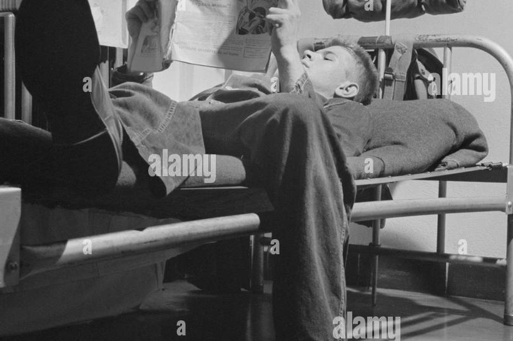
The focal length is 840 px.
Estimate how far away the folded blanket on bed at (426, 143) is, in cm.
193.9
